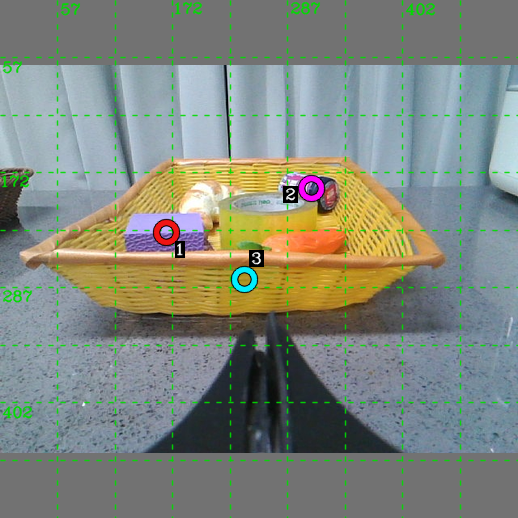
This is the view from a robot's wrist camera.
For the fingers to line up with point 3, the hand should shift 1.3 centimeters to the left.
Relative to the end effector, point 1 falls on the left.
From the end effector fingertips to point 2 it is 44.7 centimeters.
